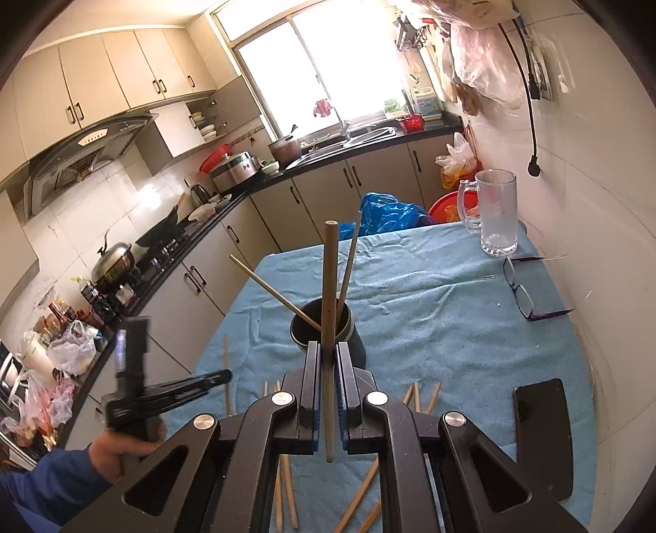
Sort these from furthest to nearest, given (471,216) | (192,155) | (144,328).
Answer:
(192,155) > (471,216) > (144,328)

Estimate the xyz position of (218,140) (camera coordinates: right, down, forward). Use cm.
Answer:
(-93.9, -127.5, 184.6)

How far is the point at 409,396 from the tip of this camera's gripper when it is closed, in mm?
223

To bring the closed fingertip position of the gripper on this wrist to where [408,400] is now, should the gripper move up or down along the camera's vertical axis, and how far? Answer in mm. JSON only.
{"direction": "down", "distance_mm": 114}

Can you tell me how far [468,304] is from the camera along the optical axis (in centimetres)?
35.7

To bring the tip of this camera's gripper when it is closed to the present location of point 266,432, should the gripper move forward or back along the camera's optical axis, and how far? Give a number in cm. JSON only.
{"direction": "back", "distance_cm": 6.5}

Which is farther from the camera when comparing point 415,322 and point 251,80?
point 251,80

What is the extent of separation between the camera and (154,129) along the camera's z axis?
1.15m

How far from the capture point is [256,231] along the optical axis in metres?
1.68

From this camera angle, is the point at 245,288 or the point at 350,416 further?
the point at 245,288

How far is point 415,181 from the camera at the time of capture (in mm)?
1303

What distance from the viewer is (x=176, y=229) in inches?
51.62

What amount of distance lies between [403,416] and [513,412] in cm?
27.0

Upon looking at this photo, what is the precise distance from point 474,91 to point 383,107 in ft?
3.68

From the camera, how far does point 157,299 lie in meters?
0.96

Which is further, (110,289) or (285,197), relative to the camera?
(285,197)

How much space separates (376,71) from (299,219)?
4.270ft

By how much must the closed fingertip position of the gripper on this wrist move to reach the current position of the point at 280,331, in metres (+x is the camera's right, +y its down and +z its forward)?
(-0.085, 0.058, 0.354)

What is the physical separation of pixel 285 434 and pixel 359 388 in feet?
0.11

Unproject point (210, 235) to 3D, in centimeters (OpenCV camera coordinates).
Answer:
(-63.7, -27.2, 130.3)

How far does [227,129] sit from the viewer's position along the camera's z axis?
70.20 inches

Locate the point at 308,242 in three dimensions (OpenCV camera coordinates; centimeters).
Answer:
(-10.9, -29.6, 181.2)

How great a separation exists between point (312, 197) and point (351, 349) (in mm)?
1397

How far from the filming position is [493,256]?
40.4 centimetres

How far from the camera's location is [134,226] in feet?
4.23

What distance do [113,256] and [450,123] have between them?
76.35 inches

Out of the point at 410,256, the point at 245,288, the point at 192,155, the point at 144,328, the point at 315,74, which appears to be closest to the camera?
the point at 144,328
